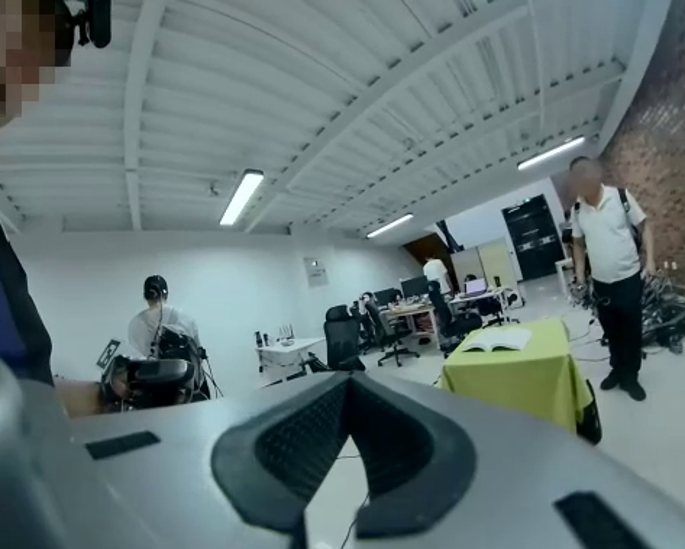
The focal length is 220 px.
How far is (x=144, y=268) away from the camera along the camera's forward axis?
242.7 centimetres

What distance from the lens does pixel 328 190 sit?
3288 mm

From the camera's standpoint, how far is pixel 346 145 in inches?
91.44

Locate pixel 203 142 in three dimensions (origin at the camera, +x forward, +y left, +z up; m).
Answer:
(1.727, 1.358, 1.269)

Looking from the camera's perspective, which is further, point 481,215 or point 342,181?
point 481,215

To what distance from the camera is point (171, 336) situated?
3.468 ft

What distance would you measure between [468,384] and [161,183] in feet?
10.95

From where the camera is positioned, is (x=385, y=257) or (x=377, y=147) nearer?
(x=377, y=147)

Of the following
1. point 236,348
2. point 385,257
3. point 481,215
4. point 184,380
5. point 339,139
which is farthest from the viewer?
point 481,215

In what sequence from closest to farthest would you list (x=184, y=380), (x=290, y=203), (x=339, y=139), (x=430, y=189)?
1. (x=184, y=380)
2. (x=339, y=139)
3. (x=290, y=203)
4. (x=430, y=189)

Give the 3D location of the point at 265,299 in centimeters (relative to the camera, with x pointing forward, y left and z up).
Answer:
(350.1, 126.5, -40.9)

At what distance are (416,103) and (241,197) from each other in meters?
2.06

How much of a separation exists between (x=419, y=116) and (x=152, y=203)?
3.45 m

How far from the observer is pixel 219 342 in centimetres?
286.8

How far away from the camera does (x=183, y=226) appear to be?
2996mm

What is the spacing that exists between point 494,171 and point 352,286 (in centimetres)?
368.7

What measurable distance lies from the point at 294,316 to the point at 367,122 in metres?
3.10

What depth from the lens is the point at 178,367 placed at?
241 millimetres

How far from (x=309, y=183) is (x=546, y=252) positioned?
842.7 centimetres

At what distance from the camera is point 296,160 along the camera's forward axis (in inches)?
91.34

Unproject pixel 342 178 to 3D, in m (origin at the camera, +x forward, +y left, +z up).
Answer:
(3.052, 0.004, 1.404)

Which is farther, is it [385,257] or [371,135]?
[385,257]

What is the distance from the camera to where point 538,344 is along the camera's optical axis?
0.79m
